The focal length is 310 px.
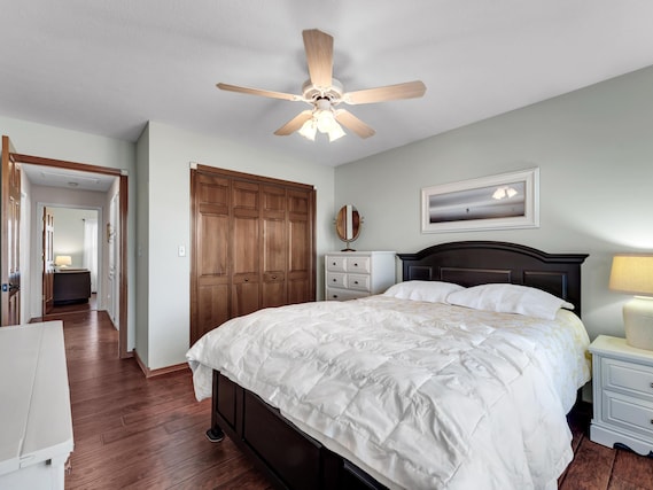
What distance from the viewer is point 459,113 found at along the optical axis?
2887 mm

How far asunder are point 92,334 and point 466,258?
5.26m

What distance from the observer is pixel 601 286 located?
90.6 inches

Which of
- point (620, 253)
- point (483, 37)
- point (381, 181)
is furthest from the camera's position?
point (381, 181)

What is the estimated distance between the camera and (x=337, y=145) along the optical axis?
3866mm

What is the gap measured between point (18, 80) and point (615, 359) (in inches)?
182

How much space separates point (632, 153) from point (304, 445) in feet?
9.53

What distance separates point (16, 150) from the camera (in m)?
3.15

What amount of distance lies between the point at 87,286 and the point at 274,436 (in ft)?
25.1

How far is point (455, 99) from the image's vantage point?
263cm

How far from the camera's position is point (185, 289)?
135 inches

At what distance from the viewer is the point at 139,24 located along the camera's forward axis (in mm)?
1836

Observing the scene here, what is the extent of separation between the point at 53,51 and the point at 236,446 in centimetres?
275

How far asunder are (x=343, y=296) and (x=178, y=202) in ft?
7.23

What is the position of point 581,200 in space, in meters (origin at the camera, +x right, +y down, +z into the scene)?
(2.05, -0.36, 2.43)

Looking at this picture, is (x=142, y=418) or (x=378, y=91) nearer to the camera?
(x=378, y=91)

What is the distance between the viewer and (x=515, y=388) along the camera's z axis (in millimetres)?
1174

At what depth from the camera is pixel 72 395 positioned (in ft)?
9.15

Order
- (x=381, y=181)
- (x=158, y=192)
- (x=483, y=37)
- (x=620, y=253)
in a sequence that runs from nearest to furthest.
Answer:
(x=483, y=37) → (x=620, y=253) → (x=158, y=192) → (x=381, y=181)

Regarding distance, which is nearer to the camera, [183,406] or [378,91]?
[378,91]

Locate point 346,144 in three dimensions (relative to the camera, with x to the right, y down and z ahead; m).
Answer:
(0.25, -1.24, 3.82)

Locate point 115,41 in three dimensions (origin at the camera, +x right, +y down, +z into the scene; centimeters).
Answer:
(-130, -126, 200)

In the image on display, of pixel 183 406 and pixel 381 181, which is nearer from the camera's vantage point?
pixel 183 406
